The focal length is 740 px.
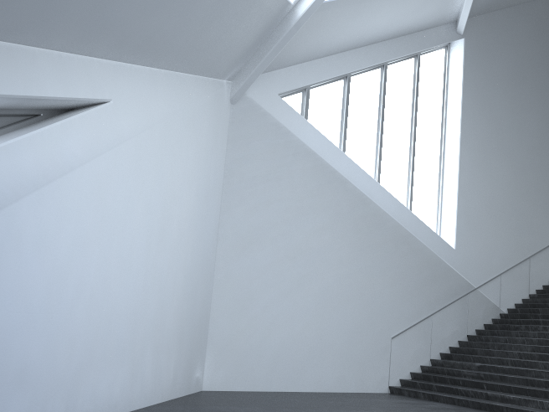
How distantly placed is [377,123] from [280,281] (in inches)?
213

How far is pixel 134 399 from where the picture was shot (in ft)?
32.4

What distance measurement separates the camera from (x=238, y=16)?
11.4 meters

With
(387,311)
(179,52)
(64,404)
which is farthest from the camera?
(387,311)

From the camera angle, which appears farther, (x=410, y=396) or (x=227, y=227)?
(x=410, y=396)

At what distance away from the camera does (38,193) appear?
22.2 ft

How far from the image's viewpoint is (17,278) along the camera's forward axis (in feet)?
21.3

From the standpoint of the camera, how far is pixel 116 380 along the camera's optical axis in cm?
916

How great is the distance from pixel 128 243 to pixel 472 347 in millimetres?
11942

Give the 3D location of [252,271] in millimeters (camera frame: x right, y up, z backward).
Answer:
(-438, -1312, -14842)

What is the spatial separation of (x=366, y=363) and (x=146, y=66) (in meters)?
9.40

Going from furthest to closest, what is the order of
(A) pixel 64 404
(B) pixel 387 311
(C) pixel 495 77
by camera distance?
(C) pixel 495 77, (B) pixel 387 311, (A) pixel 64 404

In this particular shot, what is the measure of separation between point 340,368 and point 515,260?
7639mm

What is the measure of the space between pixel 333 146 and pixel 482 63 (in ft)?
22.0

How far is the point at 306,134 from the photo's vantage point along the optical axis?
16.1 metres

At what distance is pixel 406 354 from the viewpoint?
696 inches

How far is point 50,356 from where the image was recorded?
23.8ft

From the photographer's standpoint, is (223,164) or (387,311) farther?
(387,311)

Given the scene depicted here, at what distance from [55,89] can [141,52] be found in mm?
2264

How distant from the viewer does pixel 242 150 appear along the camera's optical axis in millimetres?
14914

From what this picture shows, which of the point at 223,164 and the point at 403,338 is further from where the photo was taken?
the point at 403,338

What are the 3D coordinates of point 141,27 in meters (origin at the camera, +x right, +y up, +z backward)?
(-1.55, 2.09, -8.79)

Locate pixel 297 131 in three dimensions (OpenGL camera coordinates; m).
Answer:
(0.50, 1.59, -15.93)
